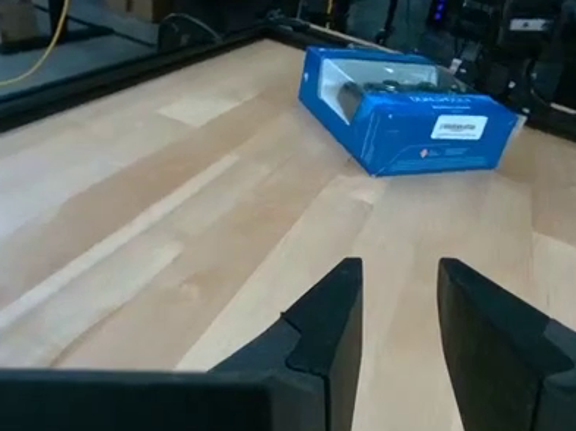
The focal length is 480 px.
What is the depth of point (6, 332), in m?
0.237
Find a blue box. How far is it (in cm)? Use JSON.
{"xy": [409, 115], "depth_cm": 44.2}
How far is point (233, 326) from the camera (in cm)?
27.4
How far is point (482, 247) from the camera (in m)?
0.406
